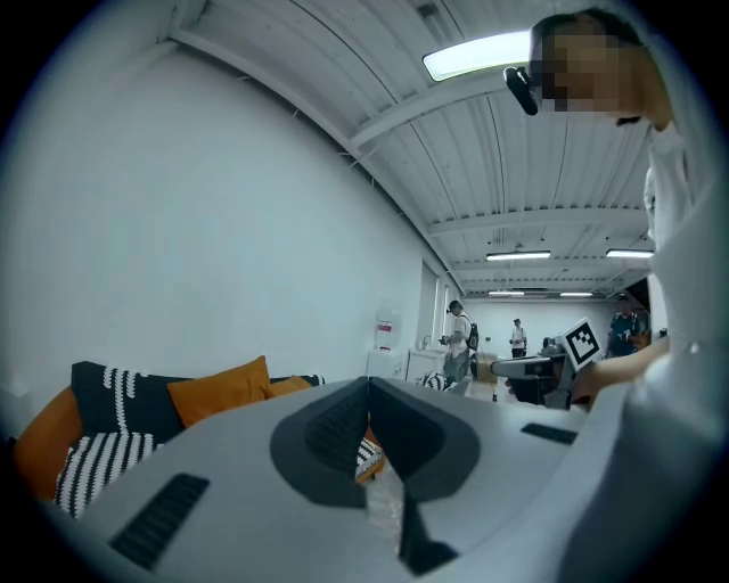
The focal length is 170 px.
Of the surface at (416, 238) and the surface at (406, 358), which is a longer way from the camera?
surface at (416, 238)
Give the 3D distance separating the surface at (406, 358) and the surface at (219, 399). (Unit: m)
2.33
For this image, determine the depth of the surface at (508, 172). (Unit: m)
1.42
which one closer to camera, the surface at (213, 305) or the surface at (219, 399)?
surface at (219, 399)
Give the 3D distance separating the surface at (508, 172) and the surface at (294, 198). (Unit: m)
2.35
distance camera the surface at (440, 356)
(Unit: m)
2.31
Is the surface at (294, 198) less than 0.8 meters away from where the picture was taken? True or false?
false
